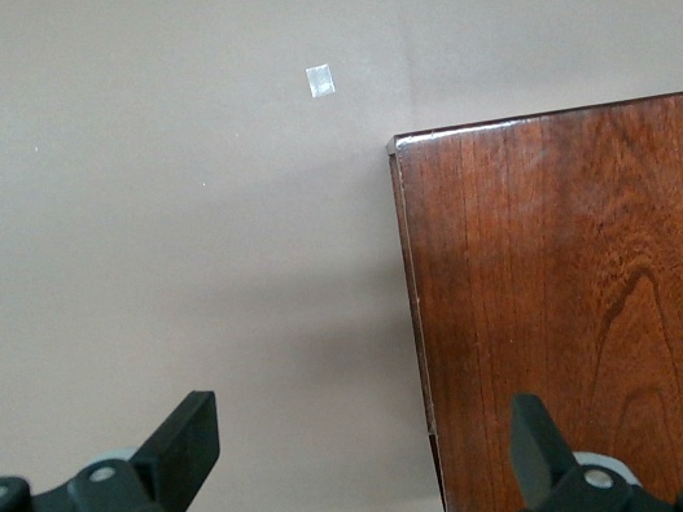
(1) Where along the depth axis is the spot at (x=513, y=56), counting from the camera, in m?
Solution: 0.505
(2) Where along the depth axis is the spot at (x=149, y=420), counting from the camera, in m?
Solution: 0.599
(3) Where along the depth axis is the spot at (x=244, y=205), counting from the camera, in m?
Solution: 0.547
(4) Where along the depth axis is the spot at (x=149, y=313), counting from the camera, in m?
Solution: 0.575
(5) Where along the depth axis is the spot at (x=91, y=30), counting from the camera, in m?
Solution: 0.520
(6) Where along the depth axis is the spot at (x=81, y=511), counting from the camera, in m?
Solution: 0.104
